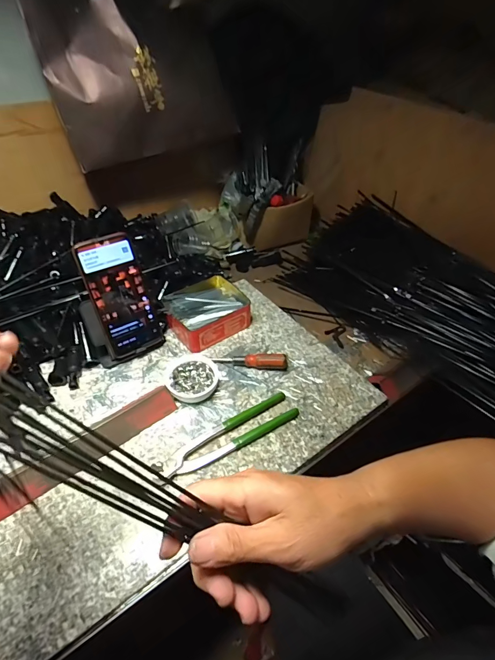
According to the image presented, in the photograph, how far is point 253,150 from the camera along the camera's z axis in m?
0.754

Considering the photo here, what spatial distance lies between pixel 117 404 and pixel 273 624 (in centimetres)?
35.1

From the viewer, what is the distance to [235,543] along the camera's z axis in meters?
0.216

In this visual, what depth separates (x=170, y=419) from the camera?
493 mm

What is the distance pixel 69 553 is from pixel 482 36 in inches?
44.47

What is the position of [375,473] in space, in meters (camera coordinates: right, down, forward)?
(0.092, 0.104, 0.262)

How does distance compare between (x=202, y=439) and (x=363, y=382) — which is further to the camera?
(x=363, y=382)

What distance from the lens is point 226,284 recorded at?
653 mm

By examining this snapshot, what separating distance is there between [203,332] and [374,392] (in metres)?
0.269

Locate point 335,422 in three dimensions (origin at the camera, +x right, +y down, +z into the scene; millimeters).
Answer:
(120, 126, 495)

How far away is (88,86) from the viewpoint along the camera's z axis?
556 mm

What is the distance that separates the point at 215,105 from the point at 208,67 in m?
0.067

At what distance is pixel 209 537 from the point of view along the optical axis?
0.714 ft

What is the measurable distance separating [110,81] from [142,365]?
432mm

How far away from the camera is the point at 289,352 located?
1.933 feet

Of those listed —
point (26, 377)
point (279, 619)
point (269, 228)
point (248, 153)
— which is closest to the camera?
point (279, 619)

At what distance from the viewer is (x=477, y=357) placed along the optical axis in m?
0.553

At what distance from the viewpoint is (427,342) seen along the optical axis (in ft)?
1.973

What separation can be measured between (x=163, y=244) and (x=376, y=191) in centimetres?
45.9

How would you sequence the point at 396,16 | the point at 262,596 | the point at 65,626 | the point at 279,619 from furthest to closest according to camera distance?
the point at 396,16 → the point at 279,619 → the point at 65,626 → the point at 262,596

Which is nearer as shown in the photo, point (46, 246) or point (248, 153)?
point (46, 246)

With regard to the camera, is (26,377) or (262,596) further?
(26,377)

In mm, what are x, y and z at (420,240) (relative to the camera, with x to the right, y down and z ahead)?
(312, -161, 665)
